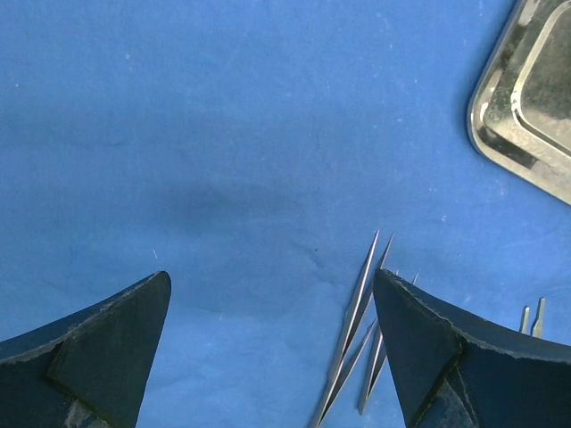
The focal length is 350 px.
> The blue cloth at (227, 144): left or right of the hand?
Left
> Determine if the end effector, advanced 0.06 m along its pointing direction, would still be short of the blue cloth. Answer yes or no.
Yes
